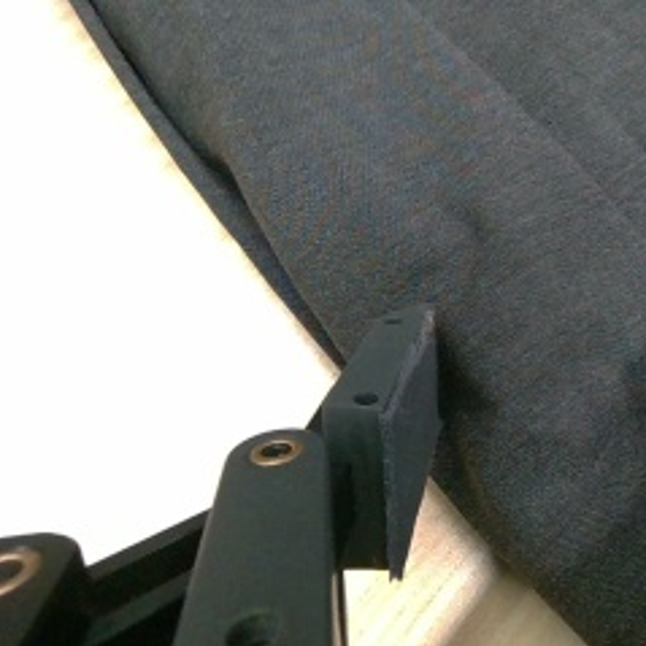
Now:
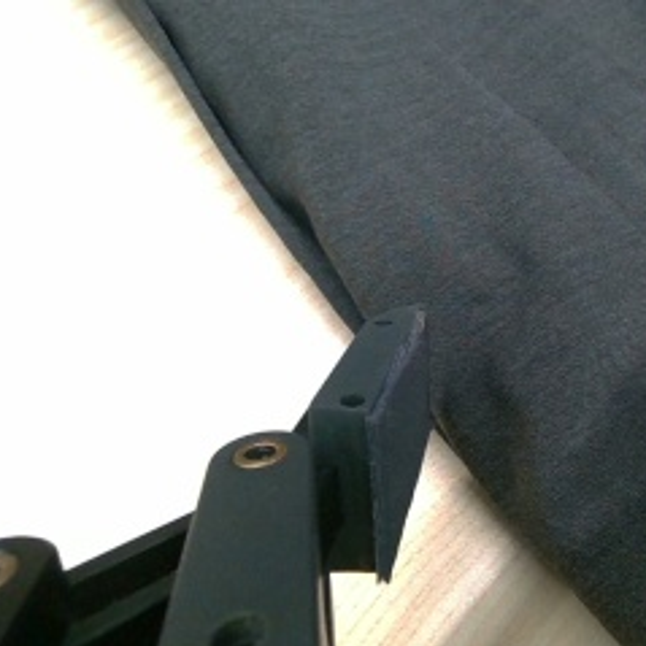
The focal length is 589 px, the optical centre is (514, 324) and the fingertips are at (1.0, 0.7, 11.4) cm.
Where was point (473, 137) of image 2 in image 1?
[421, 84]
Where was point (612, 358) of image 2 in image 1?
[572, 335]
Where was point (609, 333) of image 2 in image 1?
[569, 308]
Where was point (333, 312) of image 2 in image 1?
[266, 284]
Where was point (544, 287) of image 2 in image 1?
[499, 258]
